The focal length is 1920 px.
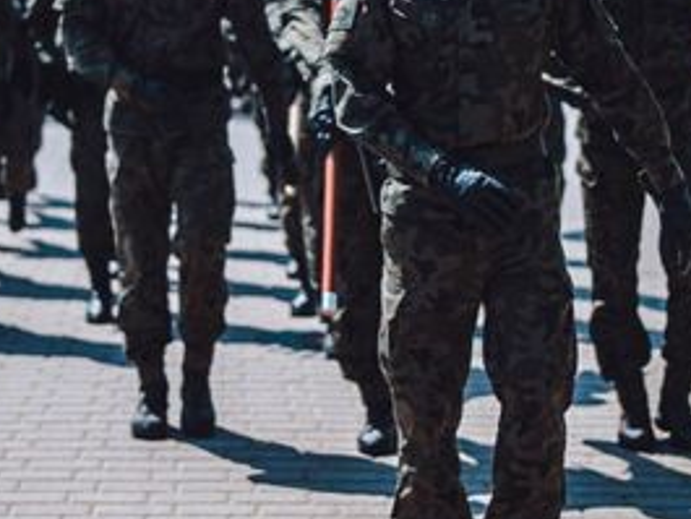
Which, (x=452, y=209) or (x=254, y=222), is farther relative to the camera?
(x=254, y=222)

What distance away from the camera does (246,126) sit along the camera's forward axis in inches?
908

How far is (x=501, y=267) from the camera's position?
5.18 metres

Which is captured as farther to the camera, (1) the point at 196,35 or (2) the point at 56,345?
(2) the point at 56,345

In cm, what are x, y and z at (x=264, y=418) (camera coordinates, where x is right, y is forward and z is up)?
(-34, 815, -67)

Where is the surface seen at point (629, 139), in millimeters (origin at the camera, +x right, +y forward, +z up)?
(786, 5365, 333)

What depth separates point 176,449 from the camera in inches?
298

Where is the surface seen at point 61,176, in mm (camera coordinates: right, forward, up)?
(-2731, 18370, 800)

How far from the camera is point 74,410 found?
824 centimetres

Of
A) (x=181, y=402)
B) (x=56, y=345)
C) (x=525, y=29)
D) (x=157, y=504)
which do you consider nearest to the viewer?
(x=525, y=29)

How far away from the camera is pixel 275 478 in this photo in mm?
7093

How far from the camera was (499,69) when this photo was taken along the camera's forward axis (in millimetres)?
5085

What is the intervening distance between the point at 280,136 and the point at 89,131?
3.39m

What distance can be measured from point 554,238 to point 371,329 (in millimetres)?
2437

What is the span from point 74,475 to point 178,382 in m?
1.83

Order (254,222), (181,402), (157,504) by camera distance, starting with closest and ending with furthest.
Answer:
1. (157,504)
2. (181,402)
3. (254,222)

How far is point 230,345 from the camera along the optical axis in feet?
32.3

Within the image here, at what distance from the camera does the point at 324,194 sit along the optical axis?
8.17 metres

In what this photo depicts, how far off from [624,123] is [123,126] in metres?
2.89

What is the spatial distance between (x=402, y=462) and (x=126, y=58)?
2982 millimetres

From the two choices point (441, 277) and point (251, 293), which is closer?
point (441, 277)

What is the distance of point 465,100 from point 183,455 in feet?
9.24

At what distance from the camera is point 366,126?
16.7 ft
